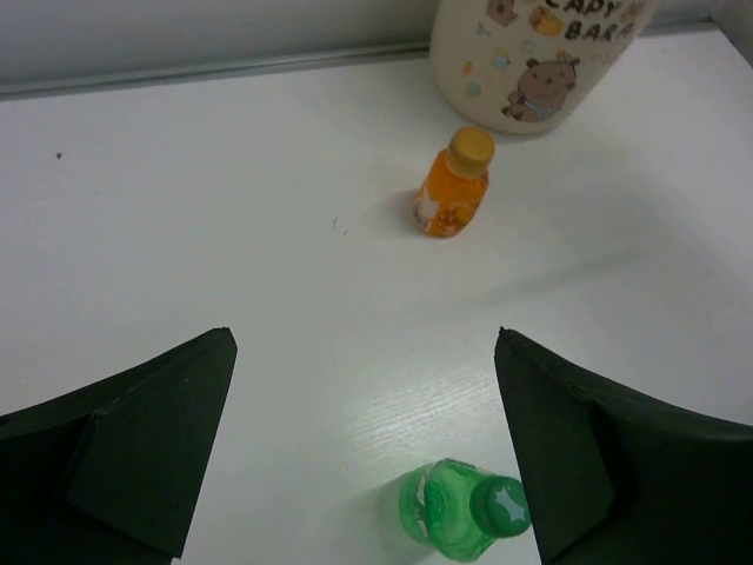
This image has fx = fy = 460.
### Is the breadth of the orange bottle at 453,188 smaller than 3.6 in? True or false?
true

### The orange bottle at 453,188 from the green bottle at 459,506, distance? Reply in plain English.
About 10.7 in.

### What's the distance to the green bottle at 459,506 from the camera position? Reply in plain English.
Estimated at 10.6 in.

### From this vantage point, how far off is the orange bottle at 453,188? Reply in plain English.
It's 16.9 in away.

